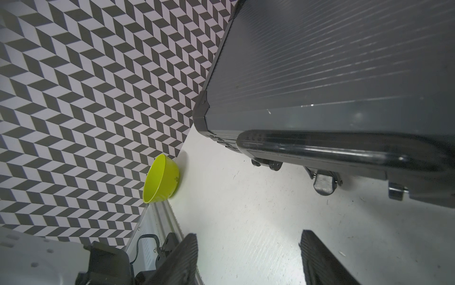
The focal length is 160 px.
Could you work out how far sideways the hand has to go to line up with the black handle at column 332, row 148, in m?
Approximately 0.045 m right.

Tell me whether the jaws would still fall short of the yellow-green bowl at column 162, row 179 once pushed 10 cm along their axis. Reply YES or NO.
YES.

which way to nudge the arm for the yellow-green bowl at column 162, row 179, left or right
Going by the photo, left.

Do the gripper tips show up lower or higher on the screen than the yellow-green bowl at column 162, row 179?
In the image, the gripper tips appear lower than the yellow-green bowl at column 162, row 179.

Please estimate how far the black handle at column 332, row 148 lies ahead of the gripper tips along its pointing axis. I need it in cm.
Estimated 1.0 cm.

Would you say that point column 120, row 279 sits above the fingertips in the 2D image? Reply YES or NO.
NO.

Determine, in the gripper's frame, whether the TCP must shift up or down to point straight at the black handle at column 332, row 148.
The gripper should go up.

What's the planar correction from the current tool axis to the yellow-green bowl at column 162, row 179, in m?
Shift 0.162 m left and 0.133 m down.

